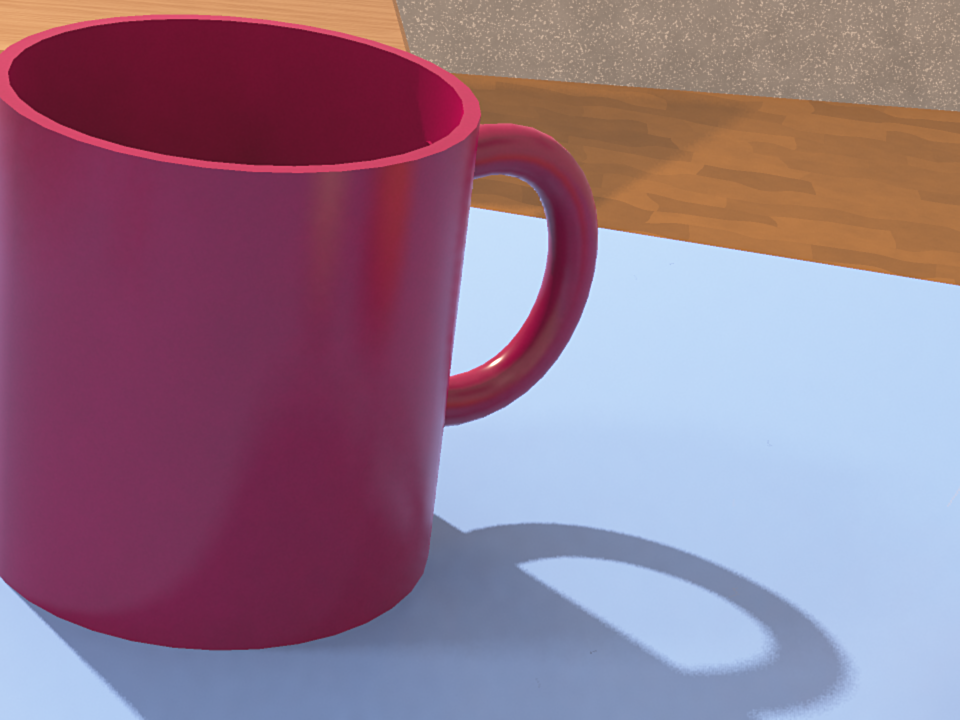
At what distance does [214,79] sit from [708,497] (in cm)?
13.3

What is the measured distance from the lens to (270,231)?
0.360 m

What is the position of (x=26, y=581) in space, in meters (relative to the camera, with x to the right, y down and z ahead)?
(-0.081, 0.039, 0.399)

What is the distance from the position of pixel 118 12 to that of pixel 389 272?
5.416 feet

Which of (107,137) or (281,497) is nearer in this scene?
(281,497)

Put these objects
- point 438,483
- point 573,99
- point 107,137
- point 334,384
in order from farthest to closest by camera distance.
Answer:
point 573,99, point 438,483, point 107,137, point 334,384

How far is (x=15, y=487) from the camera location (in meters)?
0.394

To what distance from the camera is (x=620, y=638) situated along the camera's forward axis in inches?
16.18

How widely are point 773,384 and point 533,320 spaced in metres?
0.097

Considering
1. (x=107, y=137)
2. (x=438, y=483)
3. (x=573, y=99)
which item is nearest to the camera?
(x=107, y=137)

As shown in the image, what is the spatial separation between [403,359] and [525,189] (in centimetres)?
264.9

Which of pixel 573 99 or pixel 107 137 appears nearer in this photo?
pixel 107 137

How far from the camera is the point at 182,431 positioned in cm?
37.4

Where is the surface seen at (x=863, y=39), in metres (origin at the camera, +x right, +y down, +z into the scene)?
(0.603, -0.504, 3.516)

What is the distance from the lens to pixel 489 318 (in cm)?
53.9

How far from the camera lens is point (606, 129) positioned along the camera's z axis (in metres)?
3.298

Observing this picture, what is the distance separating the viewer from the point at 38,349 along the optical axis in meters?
0.379

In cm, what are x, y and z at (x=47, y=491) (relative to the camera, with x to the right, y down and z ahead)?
(-7.5, 2.3, 38.8)

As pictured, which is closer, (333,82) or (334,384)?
(334,384)

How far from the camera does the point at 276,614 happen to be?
392mm

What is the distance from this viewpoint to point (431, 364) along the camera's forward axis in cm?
39.6

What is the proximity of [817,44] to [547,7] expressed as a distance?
0.435 meters

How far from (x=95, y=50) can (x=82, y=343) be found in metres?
0.072
